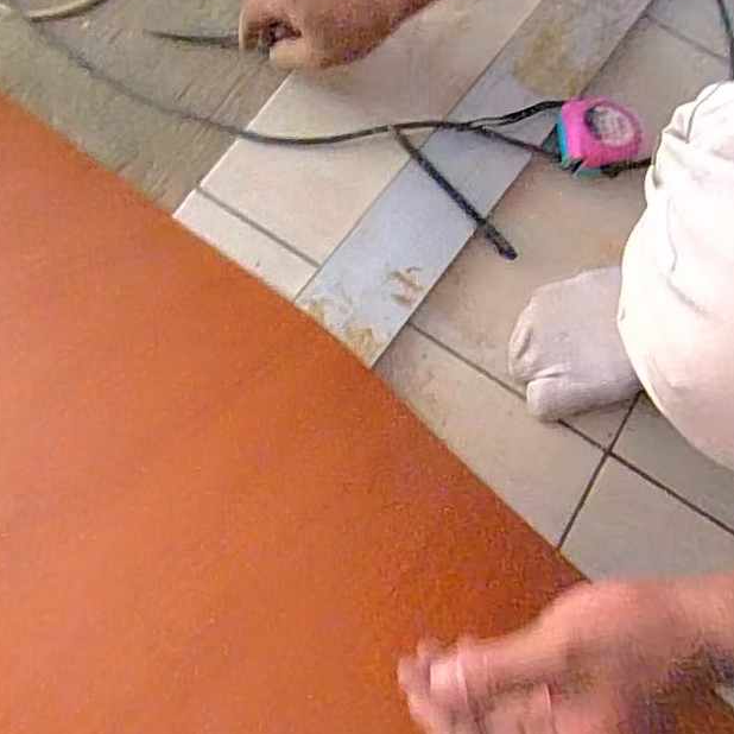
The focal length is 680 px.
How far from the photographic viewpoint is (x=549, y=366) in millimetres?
537

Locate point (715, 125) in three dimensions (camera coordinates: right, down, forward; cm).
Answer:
(11.1, -7.9, 22.3)

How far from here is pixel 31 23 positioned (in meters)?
0.591

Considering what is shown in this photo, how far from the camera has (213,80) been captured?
60.4 cm

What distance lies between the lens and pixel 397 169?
571 millimetres

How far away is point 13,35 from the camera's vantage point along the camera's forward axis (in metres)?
0.586

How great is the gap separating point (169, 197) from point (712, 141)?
0.456 m

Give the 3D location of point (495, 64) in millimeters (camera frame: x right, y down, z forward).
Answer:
(114, -274, 606)

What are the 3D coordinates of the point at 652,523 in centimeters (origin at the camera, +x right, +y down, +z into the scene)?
(21.1, 11.4, 53.2)

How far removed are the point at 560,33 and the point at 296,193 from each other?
0.958ft

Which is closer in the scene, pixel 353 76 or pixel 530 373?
pixel 530 373

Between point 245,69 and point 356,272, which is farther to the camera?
point 245,69

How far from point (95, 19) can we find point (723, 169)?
1.964ft

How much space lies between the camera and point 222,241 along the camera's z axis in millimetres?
545

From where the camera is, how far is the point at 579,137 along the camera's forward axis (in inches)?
22.30

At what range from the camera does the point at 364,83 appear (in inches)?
23.37

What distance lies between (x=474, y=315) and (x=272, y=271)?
0.168 metres

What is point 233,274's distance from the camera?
0.546 meters

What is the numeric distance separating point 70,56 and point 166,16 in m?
0.099

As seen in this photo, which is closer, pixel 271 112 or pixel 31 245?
pixel 31 245

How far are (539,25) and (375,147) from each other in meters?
0.202
